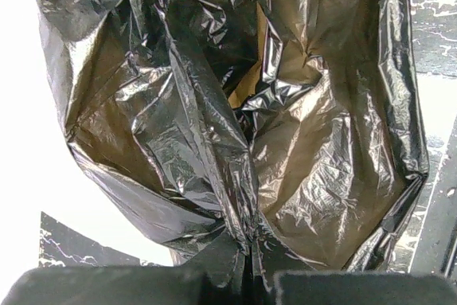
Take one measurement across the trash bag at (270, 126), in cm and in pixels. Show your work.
Actual span ≈ 15.0 cm
Edges: (61, 126), (422, 126)
Span in pixels = 422 - 61 = 361 px
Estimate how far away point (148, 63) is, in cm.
12.5
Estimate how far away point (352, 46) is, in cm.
14.8
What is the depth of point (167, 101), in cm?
12.6
